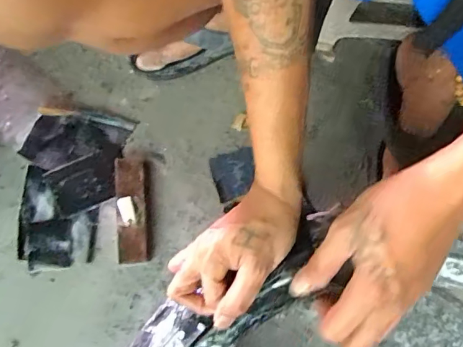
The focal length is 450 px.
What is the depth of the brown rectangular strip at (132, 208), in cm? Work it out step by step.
Opposite edges: (130, 153), (134, 264)
True size ≈ 15.8 cm
Apparent size = √((134 − 130)² + (264 − 153)²) = 111 px
Distance from the camera = focal length × true size / apparent size = 450 × 15.8 / 111 = 64.1 cm
